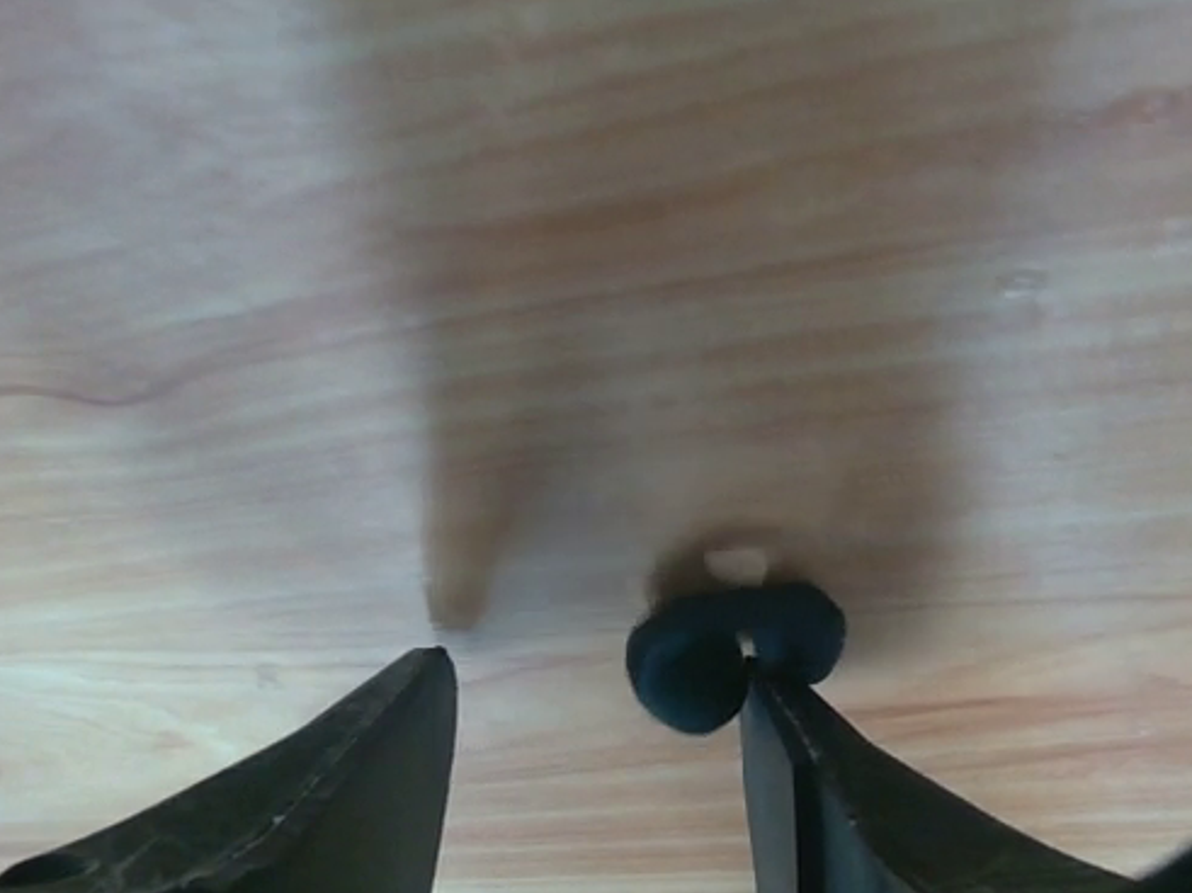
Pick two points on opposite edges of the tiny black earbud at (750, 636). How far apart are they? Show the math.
Physical size ≈ 3.0 cm
Edges: (634, 691), (832, 599)
Size in pixels = √((832 − 634)² + (691 − 599)²) = 218 px
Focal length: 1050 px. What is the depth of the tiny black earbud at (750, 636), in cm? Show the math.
Distance = focal length × physical size / size in pixels = 1050 × 3.0 / 218 = 14.4 cm
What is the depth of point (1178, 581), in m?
0.128
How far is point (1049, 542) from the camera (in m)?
0.124
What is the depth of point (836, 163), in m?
0.087
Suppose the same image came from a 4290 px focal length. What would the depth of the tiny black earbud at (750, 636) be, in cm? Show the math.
Distance = focal length × physical size / size in pixels = 4290 × 3.0 / 218 = 59.0 cm
